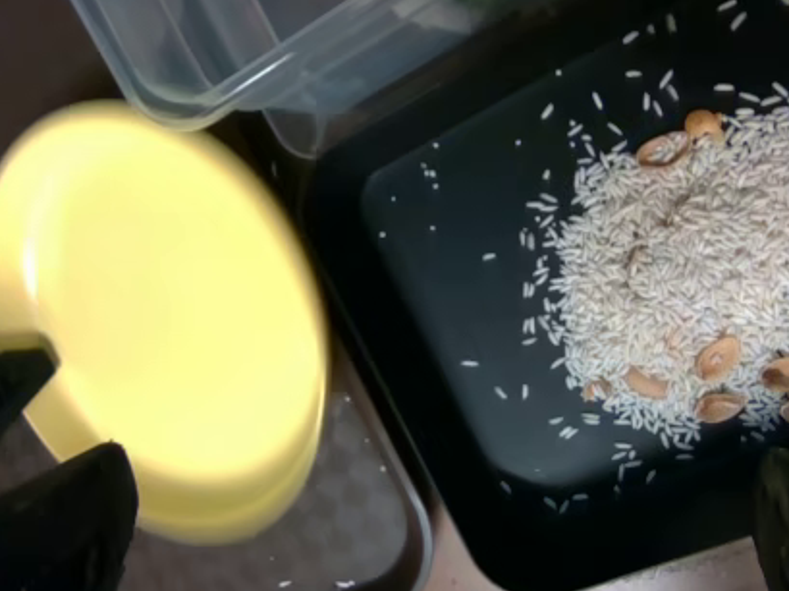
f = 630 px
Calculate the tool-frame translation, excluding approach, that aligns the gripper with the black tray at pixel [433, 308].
Left by 0.2 cm and down by 5.2 cm
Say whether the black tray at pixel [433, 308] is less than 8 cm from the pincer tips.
No
